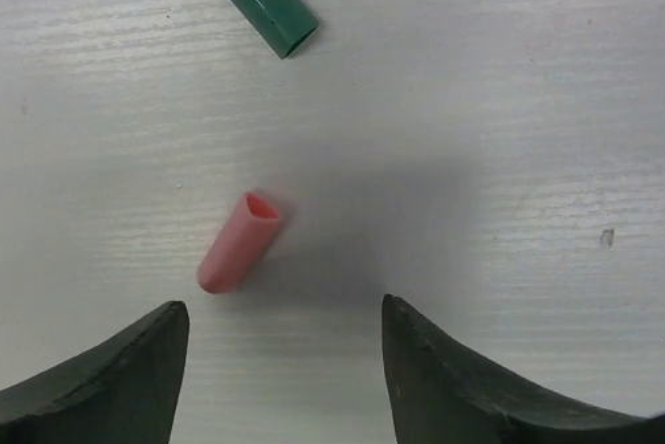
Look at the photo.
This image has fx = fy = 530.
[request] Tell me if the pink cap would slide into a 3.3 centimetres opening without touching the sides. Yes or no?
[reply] yes
